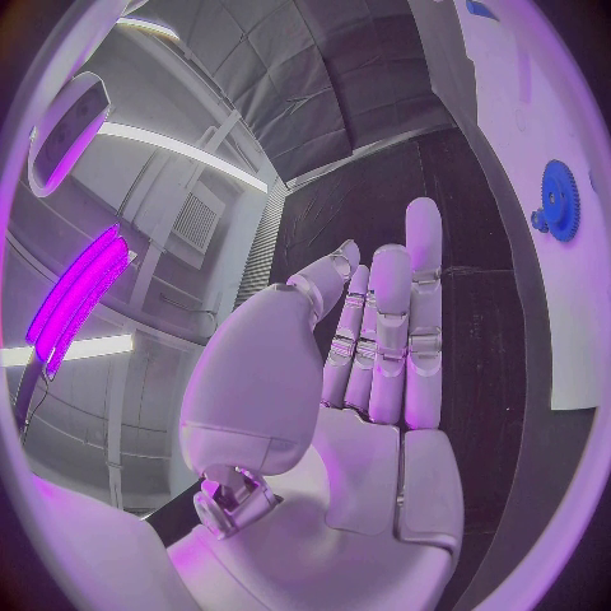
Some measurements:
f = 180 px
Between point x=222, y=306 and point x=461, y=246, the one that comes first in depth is point x=461, y=246.
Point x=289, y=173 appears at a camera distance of 1.2 meters.
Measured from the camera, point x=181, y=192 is 1.2 meters away.
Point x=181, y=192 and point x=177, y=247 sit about 0.4 meters from each other.
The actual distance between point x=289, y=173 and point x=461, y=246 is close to 1.2 meters.
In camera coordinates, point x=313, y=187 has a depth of 1.2 meters.
